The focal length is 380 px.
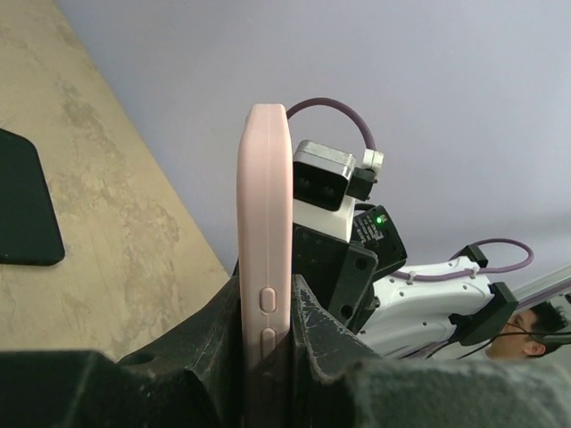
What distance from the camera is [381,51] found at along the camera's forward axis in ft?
2.25

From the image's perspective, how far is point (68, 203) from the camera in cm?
44.7

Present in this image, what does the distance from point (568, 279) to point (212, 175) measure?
2.411 feet

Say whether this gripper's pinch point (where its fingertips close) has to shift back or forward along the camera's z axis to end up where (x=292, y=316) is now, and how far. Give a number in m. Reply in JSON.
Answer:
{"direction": "back", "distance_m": 0.049}

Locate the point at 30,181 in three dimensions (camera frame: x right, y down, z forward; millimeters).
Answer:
(-261, -33, 392)

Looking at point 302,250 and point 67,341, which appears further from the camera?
point 67,341

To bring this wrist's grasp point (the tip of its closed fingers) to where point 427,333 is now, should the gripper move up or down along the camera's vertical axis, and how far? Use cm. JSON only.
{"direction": "down", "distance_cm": 12.8}

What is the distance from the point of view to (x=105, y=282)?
44.1cm

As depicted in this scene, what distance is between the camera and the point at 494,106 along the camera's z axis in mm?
696

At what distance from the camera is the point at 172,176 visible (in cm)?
76.3

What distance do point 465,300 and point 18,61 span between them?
63.6 cm

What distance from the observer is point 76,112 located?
55.7 cm

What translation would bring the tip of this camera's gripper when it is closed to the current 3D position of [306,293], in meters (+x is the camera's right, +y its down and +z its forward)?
(0.013, -0.002, -0.030)

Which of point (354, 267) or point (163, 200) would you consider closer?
point (354, 267)

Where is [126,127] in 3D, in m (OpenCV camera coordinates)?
(-0.284, -0.155, 0.683)

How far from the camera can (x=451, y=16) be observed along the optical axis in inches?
26.17

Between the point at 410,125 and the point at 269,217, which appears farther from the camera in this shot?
the point at 410,125

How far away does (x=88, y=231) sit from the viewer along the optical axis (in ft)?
1.50

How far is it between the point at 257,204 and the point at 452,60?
0.72m

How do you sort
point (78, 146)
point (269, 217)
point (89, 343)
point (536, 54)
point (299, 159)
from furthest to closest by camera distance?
point (536, 54) → point (78, 146) → point (89, 343) → point (299, 159) → point (269, 217)

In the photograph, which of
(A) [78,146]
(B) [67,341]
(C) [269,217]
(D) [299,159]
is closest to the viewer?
(C) [269,217]

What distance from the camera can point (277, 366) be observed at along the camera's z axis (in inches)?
3.71

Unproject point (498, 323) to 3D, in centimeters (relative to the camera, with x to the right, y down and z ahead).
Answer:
(27.0, 13.9, 48.0)

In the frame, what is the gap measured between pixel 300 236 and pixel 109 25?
66.3 cm

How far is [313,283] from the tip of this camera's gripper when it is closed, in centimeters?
12.2

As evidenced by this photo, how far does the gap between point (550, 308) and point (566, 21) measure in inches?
21.25

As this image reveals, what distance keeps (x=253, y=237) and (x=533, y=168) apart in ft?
2.62
